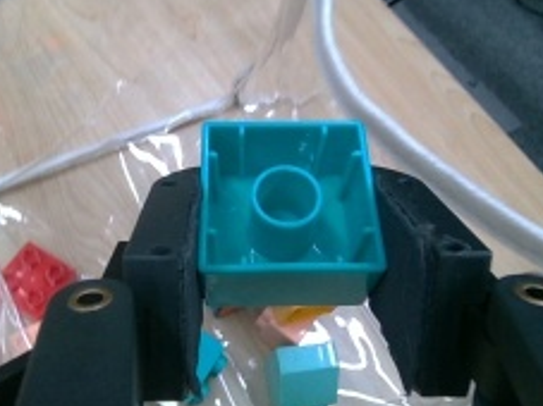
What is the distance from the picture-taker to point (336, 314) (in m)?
0.320

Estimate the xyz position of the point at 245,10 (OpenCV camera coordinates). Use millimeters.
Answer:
(-22, -159, 420)

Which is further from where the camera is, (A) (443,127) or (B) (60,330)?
(A) (443,127)

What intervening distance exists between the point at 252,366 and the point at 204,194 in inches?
8.72

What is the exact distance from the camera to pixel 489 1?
1.604 metres

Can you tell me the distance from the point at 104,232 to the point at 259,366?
0.119 metres

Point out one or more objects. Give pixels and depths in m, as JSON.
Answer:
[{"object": "small teal brick", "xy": [302, 380], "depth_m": 0.266}, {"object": "red brick", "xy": [37, 278], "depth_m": 0.267}]

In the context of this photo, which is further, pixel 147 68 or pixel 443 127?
pixel 443 127

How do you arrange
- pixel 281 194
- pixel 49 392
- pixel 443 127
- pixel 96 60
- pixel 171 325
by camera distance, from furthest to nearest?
pixel 443 127 > pixel 96 60 > pixel 281 194 > pixel 171 325 > pixel 49 392

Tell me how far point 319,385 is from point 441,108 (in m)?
0.253

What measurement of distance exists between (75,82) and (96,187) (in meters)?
0.085

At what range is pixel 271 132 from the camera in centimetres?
10.0

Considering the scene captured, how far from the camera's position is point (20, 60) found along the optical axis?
34.8 cm

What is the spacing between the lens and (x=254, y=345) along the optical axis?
0.300 m

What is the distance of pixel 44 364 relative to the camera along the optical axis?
57 mm

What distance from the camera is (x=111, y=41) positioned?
14.70 inches

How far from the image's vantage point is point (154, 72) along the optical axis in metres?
0.370

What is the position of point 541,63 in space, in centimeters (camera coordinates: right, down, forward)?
(77.9, -40.6, 152.4)
